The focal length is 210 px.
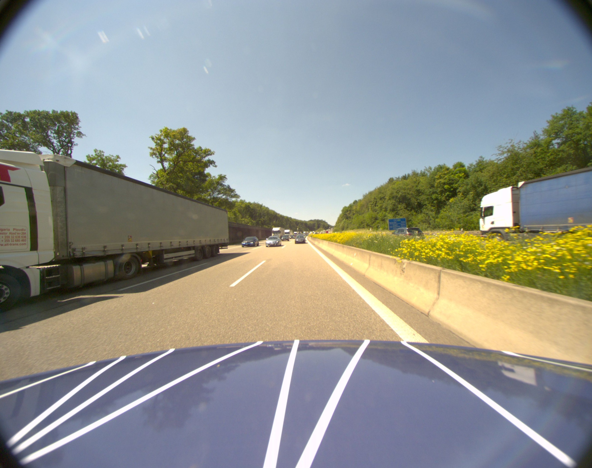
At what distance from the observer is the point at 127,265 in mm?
8273

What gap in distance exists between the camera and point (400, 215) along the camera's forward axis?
6490 centimetres

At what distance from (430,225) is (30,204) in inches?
2567

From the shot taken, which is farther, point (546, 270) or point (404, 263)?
point (404, 263)

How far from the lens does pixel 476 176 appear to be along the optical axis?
3775cm

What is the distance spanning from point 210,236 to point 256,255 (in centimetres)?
384

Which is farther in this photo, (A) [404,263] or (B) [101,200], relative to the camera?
(B) [101,200]

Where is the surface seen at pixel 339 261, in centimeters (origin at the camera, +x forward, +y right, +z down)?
(1149, 232, 141)

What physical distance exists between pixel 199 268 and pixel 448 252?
10.9m

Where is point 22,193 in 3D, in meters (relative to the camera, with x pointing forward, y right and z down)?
(5.15, -6.80, -1.07)

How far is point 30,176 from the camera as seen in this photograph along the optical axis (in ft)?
17.8

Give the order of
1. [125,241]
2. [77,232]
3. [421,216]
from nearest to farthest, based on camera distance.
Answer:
[77,232]
[125,241]
[421,216]

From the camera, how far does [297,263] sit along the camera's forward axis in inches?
467

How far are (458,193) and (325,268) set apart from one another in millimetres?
53559

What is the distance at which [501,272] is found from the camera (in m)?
2.89

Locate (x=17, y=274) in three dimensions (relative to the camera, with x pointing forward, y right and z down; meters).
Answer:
(5.17, -6.96, 0.95)

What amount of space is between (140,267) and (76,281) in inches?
101

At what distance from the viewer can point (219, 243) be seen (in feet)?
55.9

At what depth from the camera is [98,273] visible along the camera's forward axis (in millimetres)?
6907

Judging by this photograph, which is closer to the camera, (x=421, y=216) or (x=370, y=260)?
(x=370, y=260)

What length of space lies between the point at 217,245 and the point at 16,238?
1229 centimetres

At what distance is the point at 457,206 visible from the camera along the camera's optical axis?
42.0 metres

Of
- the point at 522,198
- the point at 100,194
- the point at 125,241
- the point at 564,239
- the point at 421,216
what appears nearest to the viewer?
the point at 100,194
